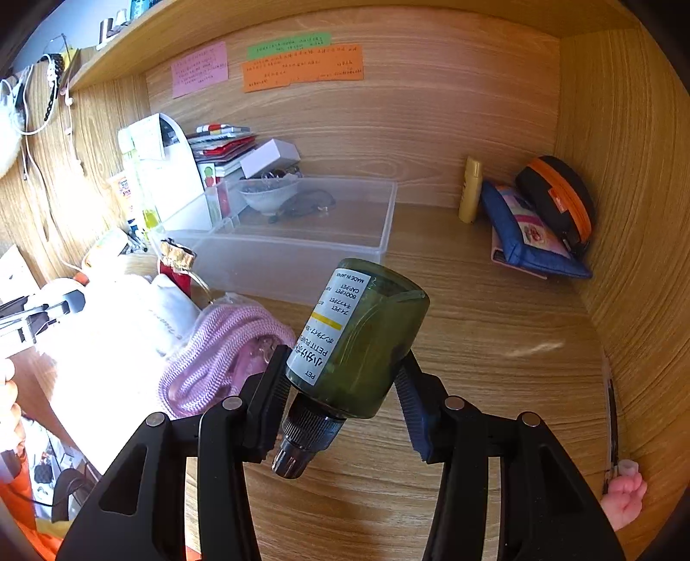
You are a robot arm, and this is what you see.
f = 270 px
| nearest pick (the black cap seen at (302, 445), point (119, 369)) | The black cap seen at (302, 445) |
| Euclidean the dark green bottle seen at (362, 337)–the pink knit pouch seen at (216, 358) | 131 millimeters |
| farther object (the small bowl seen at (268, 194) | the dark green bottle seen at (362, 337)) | The small bowl |
